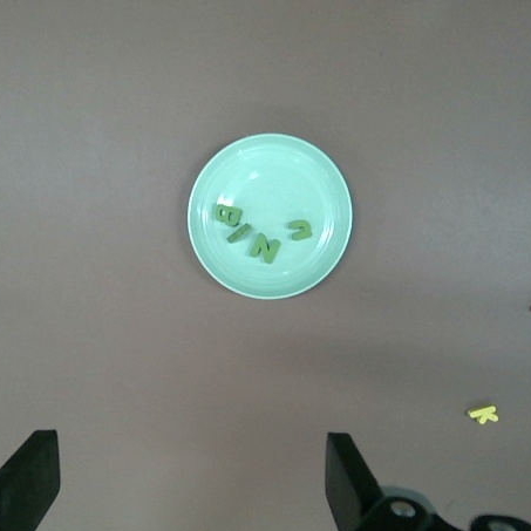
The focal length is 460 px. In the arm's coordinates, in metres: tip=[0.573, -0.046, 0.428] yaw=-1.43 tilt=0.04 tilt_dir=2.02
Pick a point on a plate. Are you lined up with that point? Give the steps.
Plate: at (270, 205)
Going straight down, the gripper lands at: (225, 300)
Gap right in the picture ≈ 0.058 m
Gap up in the picture ≈ 0.120 m
Picture right, in the arm's axes = (cos(yaw), sin(yaw)) = (cos(-1.43), sin(-1.43)) = (0.140, -0.990)
Picture up, in the arm's axes = (-sin(yaw), cos(yaw)) = (0.990, 0.140)
Move = gap right × picture right + gap up × picture up = 0.058 × (0.140, -0.990) + 0.120 × (0.990, 0.140) = (0.127, -0.041) m
Target = tip + move = (0.573, -0.046) + (0.127, -0.041) = (0.700, -0.087) m
Distance to move = √(0.127² + (-0.041)²) = 0.133 m
Lined up (within 0.02 m)? 0.133 ≥ 0.02, so no
